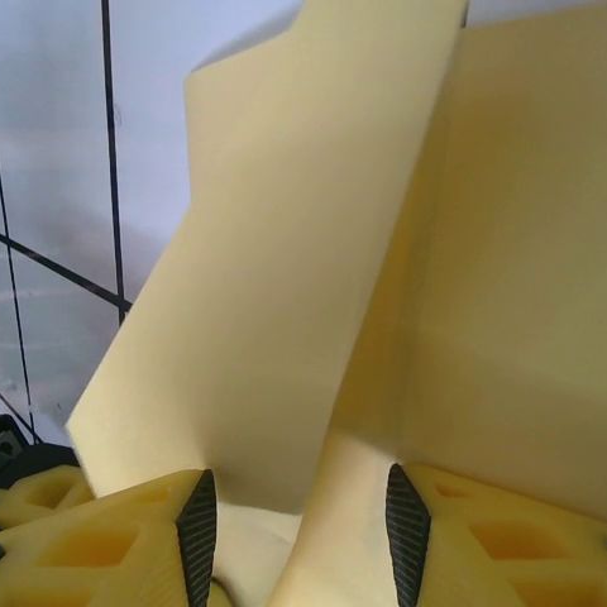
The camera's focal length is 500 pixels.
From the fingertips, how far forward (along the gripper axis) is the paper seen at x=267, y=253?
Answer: 22 mm
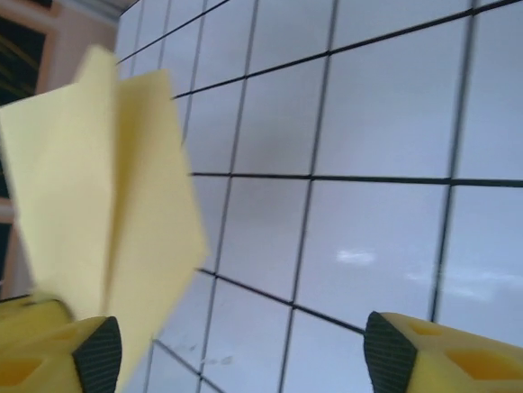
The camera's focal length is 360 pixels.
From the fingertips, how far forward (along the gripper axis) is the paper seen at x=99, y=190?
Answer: 85 mm
